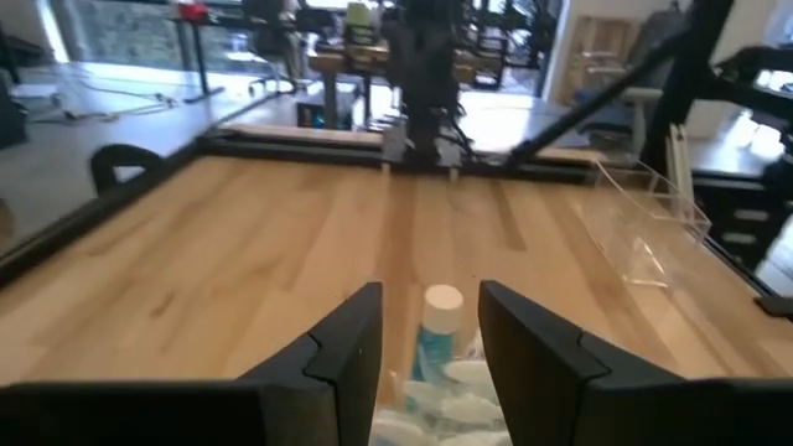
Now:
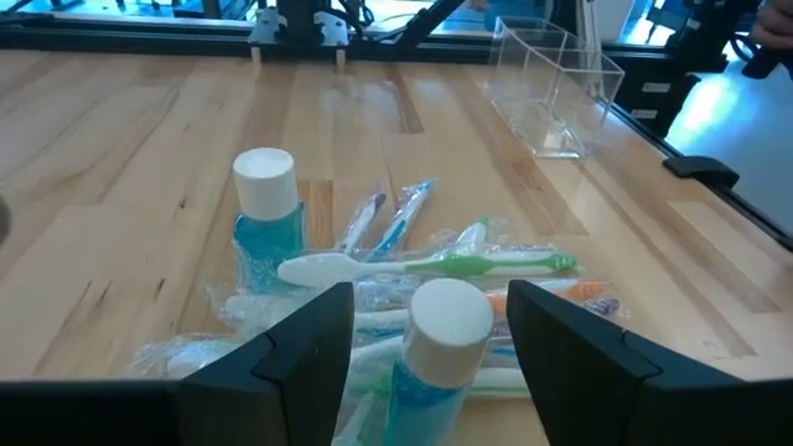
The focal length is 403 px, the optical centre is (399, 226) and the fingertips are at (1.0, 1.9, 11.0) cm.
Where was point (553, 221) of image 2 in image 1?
[640, 343]
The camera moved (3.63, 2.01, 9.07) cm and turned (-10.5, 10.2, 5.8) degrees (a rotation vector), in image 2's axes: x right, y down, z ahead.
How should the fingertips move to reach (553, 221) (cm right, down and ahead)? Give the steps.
Match in image 1: (640, 343)
Lens distortion: small, but the parallax is too slight for a reliable depth
Depth by eye: about 29.2 cm
Right of the camera = (x - centre x) * depth / focal length = (553 - 399) * 29.2 / 403 = 11.2 cm
Down from the camera = (y - centre y) * depth / focal length = (221 - 226) * 29.2 / 403 = -0.4 cm
From the fingertips = (right, down, depth) - fingertips = (11.2, -0.4, 29.2) - (1.0, 1.9, 11.0) = (10.2, -2.3, 18.2) cm
Is that point where the fingertips would close? no
